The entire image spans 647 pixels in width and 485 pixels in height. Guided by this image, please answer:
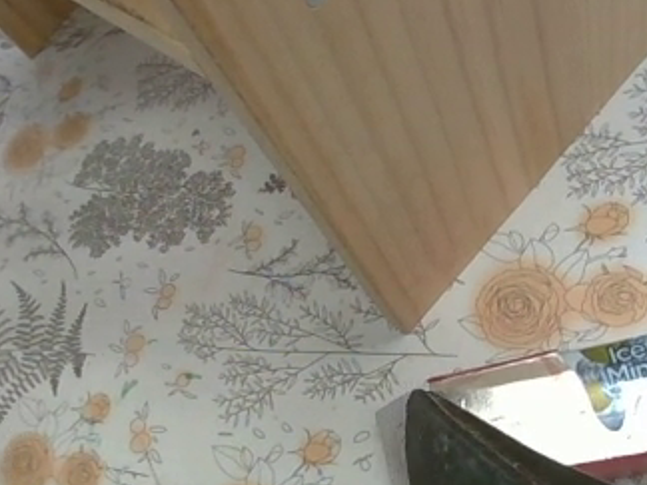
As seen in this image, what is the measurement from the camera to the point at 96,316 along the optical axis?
1.533 feet

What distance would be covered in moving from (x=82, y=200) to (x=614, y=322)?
1.079 ft

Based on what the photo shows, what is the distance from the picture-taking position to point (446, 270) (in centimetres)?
38.7

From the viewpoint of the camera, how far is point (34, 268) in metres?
0.502

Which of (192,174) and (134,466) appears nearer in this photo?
(134,466)

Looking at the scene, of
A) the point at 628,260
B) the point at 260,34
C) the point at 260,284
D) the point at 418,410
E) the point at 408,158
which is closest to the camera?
the point at 418,410

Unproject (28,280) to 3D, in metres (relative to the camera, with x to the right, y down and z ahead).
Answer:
(-0.195, 0.024, 0.499)

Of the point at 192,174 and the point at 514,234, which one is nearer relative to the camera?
the point at 514,234

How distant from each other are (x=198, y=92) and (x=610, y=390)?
31.9 cm

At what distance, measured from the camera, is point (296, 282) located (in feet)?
1.417

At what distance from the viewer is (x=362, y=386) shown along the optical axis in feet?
1.289

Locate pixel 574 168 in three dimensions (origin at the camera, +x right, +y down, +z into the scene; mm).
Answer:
(120, -35, 410)

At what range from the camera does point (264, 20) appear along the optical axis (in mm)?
219

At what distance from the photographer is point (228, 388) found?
417 millimetres

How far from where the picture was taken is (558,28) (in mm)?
343

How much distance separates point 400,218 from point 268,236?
137 mm

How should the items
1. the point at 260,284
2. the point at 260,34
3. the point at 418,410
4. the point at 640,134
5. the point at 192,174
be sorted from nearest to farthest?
the point at 418,410
the point at 260,34
the point at 640,134
the point at 260,284
the point at 192,174

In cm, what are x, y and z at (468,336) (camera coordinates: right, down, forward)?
(6.8, 4.5, 38.8)

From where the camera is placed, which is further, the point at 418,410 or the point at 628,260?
the point at 628,260

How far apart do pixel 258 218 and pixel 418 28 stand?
0.206 metres

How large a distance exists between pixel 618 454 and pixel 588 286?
0.095 m

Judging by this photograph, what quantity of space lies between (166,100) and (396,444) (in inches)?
11.30

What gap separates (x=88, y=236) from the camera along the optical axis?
1.634 ft
